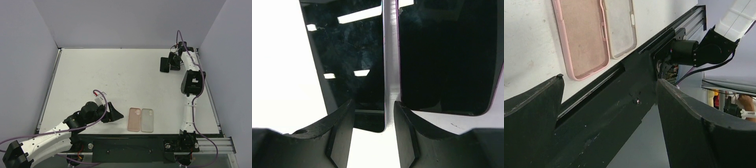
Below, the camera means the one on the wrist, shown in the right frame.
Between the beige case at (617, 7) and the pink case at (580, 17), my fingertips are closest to the pink case.
